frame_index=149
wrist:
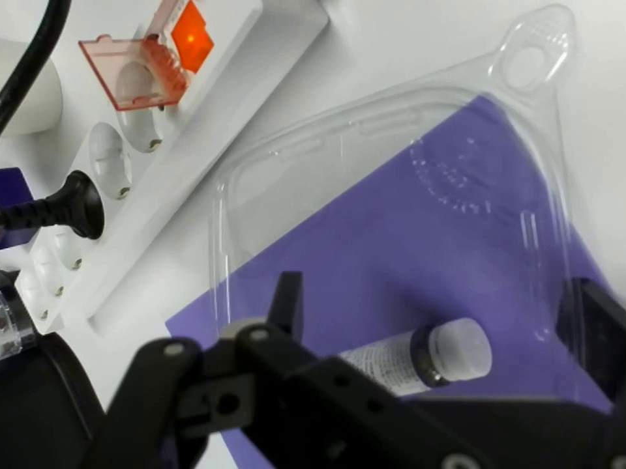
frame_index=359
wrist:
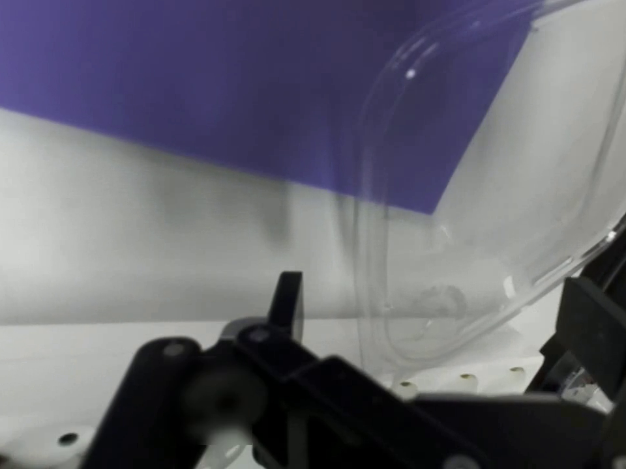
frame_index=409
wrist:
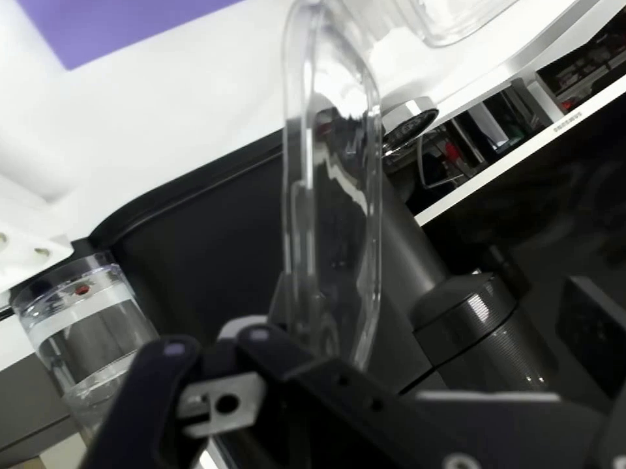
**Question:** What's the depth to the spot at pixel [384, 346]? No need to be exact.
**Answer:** About 15 inches

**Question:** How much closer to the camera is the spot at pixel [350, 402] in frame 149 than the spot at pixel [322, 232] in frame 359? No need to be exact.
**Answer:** 4 inches

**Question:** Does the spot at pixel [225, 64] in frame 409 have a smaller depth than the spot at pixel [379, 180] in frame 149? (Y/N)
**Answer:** N

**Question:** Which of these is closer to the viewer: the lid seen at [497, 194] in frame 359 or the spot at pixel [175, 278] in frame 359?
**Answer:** The spot at pixel [175, 278] in frame 359

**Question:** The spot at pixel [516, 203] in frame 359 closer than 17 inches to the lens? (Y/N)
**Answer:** Y

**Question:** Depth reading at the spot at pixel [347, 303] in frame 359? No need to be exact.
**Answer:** About 9 inches

